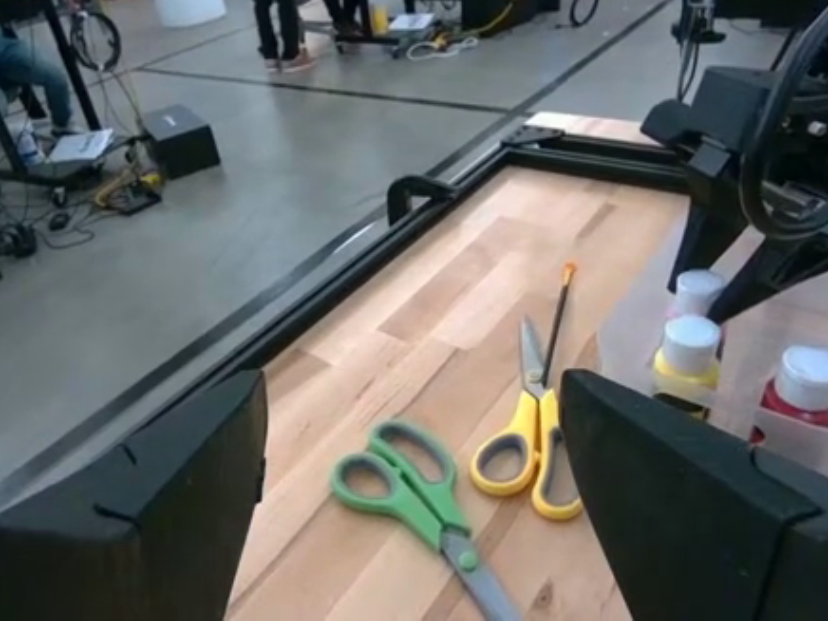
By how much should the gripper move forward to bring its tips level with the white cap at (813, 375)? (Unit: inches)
Something like 6.6 inches.

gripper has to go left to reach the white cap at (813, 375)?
no

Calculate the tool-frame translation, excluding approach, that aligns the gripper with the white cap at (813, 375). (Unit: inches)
It's 8.3 inches to the right and 3.4 inches down.

